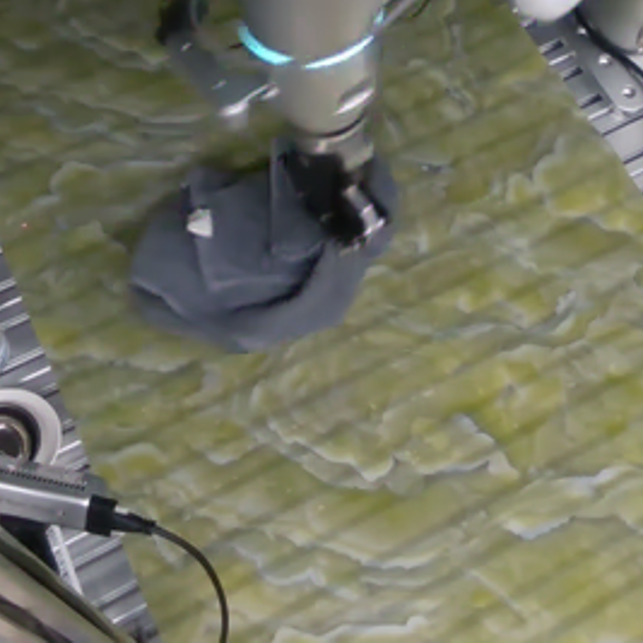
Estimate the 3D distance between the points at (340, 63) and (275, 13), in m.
0.070
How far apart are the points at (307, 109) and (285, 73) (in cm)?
3.8
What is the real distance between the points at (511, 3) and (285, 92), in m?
0.173
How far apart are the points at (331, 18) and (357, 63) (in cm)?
6.5
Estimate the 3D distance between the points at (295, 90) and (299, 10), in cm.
8.4
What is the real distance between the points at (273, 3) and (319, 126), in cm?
13.0
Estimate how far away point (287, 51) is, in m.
0.743
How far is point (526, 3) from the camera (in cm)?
71.7
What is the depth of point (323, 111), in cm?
79.9
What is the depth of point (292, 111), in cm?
80.3
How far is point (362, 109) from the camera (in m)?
0.817
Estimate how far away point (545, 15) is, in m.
0.724
